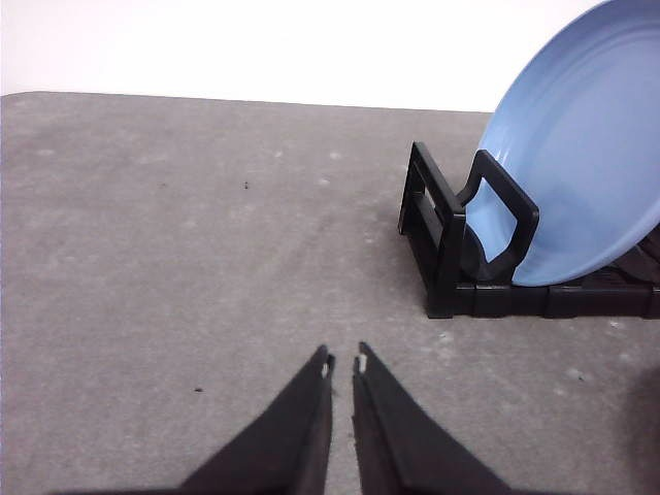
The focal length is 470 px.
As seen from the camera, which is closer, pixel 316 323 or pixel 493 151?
pixel 316 323

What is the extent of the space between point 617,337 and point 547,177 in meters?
0.12

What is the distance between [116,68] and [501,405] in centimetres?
67.2

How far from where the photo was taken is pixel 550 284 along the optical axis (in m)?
0.28

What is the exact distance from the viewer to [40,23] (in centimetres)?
63.2

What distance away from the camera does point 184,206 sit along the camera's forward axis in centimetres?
41.8

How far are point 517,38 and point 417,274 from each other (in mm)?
488

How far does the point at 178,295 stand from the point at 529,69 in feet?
1.06

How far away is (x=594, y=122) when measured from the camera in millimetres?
329

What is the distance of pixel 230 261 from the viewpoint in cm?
35.4

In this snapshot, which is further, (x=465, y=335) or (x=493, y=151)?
(x=493, y=151)

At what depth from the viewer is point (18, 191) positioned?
0.42m

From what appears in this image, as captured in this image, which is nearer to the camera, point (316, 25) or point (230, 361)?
point (230, 361)

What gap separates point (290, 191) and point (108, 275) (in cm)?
18.8

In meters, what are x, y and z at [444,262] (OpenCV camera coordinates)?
(0.064, 0.010, 0.296)

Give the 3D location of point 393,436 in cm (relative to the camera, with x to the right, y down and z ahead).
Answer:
(0.9, 3.3, 8.1)

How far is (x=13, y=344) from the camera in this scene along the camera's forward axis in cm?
27.0

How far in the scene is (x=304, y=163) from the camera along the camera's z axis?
521 millimetres

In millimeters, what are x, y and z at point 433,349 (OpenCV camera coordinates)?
(56, 64, 292)

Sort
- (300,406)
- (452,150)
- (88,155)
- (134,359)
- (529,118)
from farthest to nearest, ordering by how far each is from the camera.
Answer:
(452,150) > (88,155) > (529,118) > (134,359) > (300,406)

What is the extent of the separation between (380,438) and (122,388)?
21.3 centimetres

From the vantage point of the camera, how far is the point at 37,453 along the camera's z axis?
0.22 metres

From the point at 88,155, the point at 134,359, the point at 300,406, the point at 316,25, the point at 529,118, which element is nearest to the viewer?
the point at 300,406
